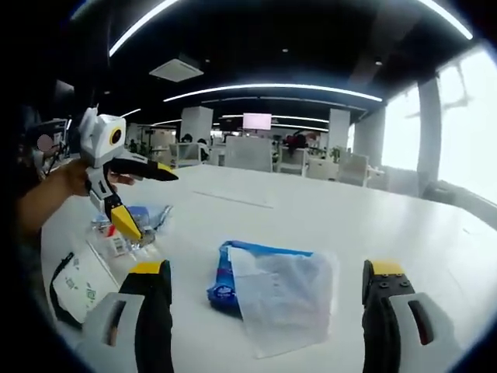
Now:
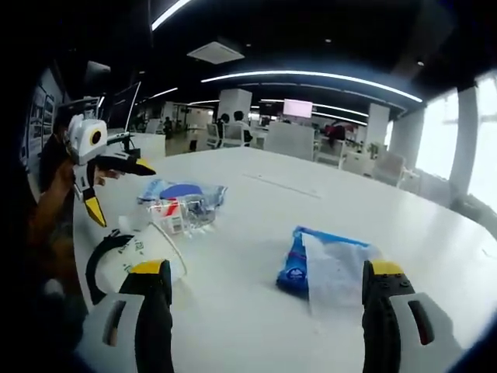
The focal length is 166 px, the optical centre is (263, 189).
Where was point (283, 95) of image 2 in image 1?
[244, 110]
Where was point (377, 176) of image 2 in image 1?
[341, 179]
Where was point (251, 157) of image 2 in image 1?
[205, 174]
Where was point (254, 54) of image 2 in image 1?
[213, 69]
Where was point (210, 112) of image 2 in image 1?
[173, 132]
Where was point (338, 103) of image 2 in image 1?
[299, 113]
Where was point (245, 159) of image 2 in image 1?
[197, 177]
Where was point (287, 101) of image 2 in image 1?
[246, 115]
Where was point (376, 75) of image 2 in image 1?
[334, 80]
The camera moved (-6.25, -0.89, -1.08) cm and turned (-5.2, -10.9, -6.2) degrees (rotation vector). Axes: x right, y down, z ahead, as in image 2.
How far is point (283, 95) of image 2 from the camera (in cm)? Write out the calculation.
Match in image 1: (244, 110)
Lens distortion: too large to triangulate
Depth by eye ≈ 468.8 cm
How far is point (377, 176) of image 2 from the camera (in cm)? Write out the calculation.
Match in image 1: (341, 179)
Lens distortion: too large to triangulate
Depth by eye ≈ 214.5 cm
